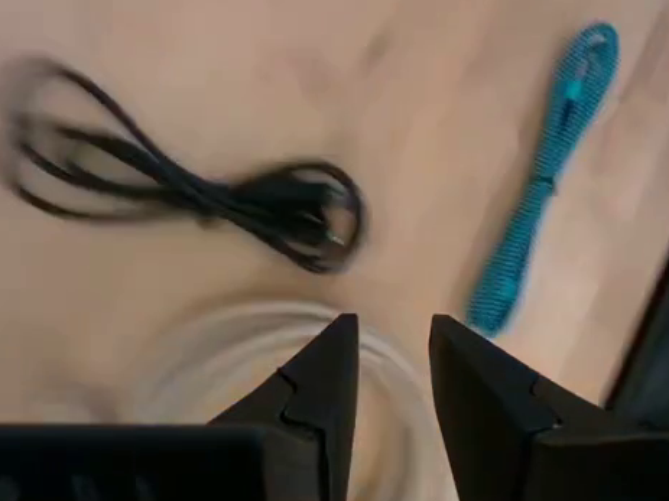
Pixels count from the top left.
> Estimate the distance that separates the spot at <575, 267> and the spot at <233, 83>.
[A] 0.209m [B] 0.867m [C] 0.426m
[A]
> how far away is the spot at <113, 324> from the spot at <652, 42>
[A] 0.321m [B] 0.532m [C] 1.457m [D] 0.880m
[A]
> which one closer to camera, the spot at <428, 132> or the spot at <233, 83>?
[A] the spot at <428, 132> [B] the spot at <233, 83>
[B]
